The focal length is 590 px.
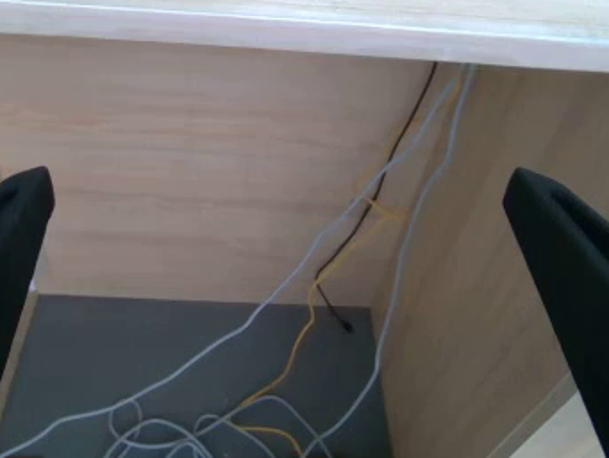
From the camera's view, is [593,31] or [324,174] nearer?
[593,31]

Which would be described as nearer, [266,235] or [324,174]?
[324,174]

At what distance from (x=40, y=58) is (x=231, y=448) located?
2.561ft

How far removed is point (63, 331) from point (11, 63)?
1.967ft

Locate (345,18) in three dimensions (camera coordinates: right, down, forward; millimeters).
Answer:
(21, -113, 316)

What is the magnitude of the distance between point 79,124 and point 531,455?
0.814 meters

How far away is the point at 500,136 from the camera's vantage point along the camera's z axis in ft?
2.672

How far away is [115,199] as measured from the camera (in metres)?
1.065

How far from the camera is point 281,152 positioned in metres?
1.009

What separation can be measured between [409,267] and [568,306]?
3.285 ft

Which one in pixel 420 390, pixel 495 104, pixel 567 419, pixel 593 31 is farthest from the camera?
pixel 420 390

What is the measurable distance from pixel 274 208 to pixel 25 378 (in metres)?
0.607

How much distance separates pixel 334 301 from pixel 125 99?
0.670 m

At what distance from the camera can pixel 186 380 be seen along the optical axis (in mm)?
1187

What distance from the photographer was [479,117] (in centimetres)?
86.8

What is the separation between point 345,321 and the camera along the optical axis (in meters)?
1.319

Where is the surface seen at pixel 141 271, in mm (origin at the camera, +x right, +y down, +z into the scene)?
(-350, 90, 1224)

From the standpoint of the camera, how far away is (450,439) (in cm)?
94.2

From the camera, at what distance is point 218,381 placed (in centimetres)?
119.5

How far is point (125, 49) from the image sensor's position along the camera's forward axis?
2.756 ft

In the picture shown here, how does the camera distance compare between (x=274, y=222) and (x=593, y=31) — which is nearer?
(x=593, y=31)

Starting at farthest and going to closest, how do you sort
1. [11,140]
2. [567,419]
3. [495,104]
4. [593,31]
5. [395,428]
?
[395,428]
[11,140]
[495,104]
[567,419]
[593,31]

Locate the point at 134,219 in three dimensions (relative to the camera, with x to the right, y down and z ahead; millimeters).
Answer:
(-331, -18, 1106)
